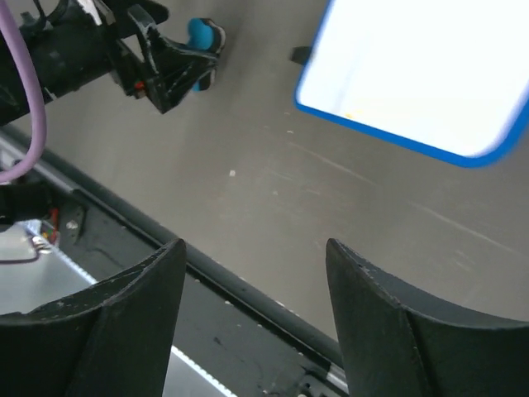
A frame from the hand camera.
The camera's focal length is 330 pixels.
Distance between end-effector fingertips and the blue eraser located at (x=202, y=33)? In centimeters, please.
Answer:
25.9cm
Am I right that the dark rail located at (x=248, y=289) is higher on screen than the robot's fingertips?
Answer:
No
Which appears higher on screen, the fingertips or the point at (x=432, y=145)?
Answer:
The point at (x=432, y=145)
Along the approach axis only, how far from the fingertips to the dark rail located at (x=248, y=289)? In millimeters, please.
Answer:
101mm
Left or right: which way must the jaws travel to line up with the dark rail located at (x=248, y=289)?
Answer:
Left
